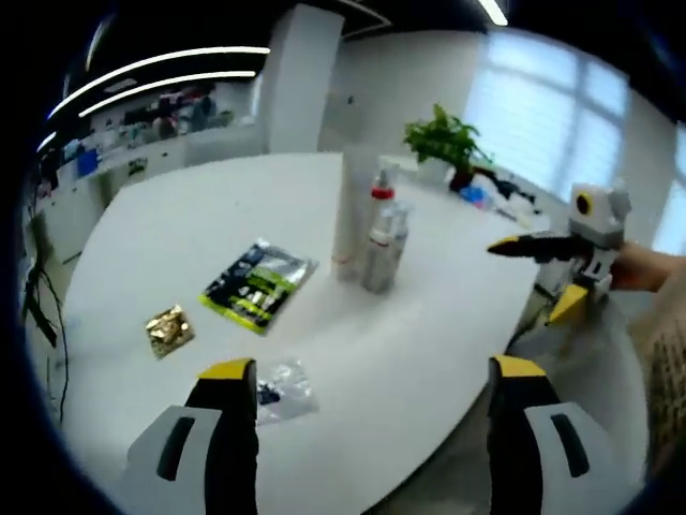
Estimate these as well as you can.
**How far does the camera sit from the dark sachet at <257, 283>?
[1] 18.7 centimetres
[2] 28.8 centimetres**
2

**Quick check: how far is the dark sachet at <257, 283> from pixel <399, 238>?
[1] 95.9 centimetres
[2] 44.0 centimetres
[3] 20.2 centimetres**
3

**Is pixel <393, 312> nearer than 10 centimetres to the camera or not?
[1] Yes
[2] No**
2

